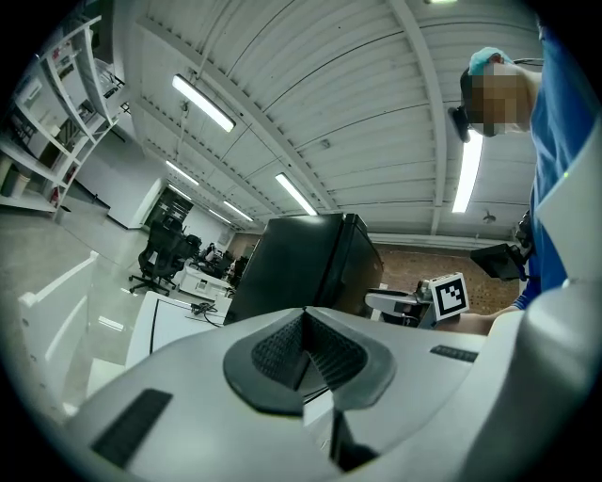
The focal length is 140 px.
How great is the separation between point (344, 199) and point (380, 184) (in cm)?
80.5

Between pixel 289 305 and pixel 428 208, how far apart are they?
8.844 feet

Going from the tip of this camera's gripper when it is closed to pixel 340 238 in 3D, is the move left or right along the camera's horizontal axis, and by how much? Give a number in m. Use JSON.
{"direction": "right", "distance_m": 0.083}

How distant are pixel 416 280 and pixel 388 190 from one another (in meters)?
1.740

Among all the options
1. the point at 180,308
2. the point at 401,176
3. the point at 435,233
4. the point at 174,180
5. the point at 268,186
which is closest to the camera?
the point at 180,308

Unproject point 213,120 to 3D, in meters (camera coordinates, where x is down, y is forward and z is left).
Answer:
(-2.065, 1.798, 1.552)

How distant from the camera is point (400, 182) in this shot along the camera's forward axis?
1.813 metres

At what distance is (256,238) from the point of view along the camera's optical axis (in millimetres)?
4412

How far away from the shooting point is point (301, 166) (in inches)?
84.88

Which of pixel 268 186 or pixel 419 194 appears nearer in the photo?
pixel 419 194

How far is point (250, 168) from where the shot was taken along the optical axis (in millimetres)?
2833

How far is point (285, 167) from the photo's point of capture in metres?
2.458

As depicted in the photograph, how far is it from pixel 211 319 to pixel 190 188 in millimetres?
5754

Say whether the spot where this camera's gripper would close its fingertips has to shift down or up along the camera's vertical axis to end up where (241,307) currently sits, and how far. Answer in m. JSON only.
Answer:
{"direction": "down", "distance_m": 0.175}

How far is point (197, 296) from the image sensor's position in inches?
91.18

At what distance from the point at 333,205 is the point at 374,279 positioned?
2.627m

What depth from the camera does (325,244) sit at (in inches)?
13.46

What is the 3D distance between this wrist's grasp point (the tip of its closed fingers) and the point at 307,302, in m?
0.203

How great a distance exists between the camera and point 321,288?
0.296m

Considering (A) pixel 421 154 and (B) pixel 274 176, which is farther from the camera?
(B) pixel 274 176

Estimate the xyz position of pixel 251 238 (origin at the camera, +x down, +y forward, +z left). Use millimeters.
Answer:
(-24, 4551, 1675)

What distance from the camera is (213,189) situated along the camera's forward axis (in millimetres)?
4163

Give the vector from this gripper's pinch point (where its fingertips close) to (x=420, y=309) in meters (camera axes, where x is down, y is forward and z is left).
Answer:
(0.076, 0.092, -0.212)

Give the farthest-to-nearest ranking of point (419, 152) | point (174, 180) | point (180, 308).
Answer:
1. point (174, 180)
2. point (419, 152)
3. point (180, 308)

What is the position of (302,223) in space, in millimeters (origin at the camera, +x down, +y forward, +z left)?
(-49, 436, -1)

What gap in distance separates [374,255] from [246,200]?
14.439 ft

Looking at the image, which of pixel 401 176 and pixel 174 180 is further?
pixel 174 180
